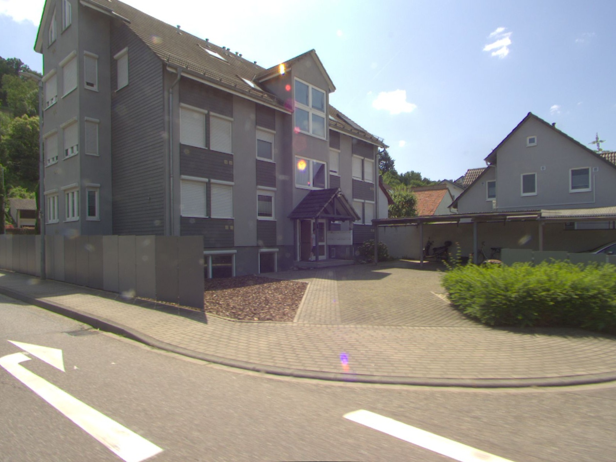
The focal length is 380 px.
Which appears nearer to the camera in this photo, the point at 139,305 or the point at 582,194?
the point at 139,305

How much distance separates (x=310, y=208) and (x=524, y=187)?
15430 mm

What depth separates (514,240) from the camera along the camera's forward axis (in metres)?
19.6

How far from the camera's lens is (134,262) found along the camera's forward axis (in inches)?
364

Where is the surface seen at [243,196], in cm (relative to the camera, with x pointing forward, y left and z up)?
(1663, 279, 143)

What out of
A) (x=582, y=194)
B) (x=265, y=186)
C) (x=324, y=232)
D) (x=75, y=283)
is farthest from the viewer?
(x=582, y=194)

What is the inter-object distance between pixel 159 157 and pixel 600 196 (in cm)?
2353

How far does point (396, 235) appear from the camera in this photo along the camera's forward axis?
2419 cm

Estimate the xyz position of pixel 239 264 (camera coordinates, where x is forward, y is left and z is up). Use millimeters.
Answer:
(16424, 2973, -1386)

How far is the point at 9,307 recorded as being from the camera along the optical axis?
8.62 m

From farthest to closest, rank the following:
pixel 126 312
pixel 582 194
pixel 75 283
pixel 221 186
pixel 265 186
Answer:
pixel 582 194, pixel 265 186, pixel 221 186, pixel 75 283, pixel 126 312

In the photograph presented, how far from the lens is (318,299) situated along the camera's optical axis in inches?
359

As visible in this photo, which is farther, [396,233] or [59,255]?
[396,233]

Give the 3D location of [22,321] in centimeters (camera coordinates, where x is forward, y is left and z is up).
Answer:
(734, 545, -166)

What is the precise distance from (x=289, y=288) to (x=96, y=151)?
1118 centimetres

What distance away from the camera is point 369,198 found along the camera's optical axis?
2449 centimetres

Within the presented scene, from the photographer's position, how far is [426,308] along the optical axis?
8219mm

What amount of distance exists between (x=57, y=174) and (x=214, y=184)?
26.4 ft

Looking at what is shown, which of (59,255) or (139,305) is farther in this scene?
(59,255)

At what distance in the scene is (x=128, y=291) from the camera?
9.41m

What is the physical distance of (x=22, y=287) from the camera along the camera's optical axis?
10965mm

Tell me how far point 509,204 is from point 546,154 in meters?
3.59

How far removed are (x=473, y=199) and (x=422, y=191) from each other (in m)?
20.9
